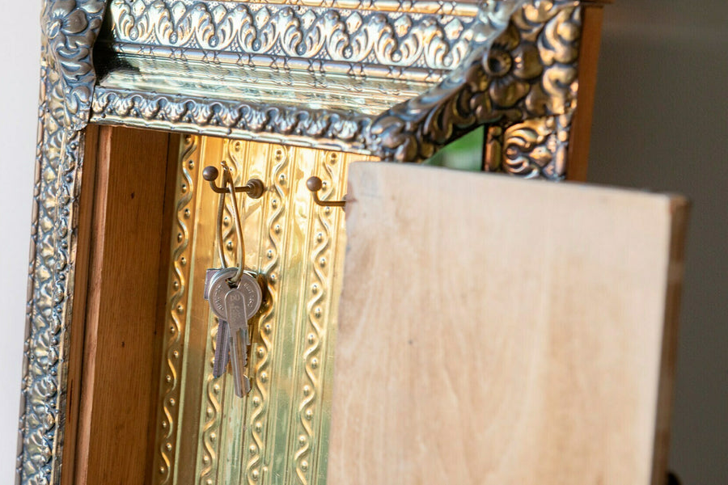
<question>In this picture, how far from the camera is the silver key at (236, 319)? Measure in millimetres. Digits only.</question>
<answer>573</answer>
<question>Looking at this photo, is the spot at pixel (618, 202) or the key ring at (236, 223) farther from where the picture was taken?</question>
<answer>key ring at (236, 223)</answer>
<question>Of the spot at pixel (108, 212) and the spot at pixel (624, 242), which is a longer way from the camera?</question>
<answer>spot at pixel (108, 212)</answer>
<question>Please give distance of the spot at pixel (188, 208) from the silver key at (236, 319). Measure in millimetres. Digits only.</question>
<answer>60</answer>
<question>Does the spot at pixel (188, 208) fall at a range of less than 470 mm from the camera? Yes or no?</question>
<answer>no</answer>
<question>Report the point-to-point distance between the spot at pixel (618, 202) and the key ring at (236, 223). Measure in millimetres. Digits only.</question>
<answer>210</answer>
<question>What's the 3D distance the spot at pixel (108, 212) to the spot at pixel (624, 242)? Measure in millimetres. Digits only.</question>
<answer>248</answer>
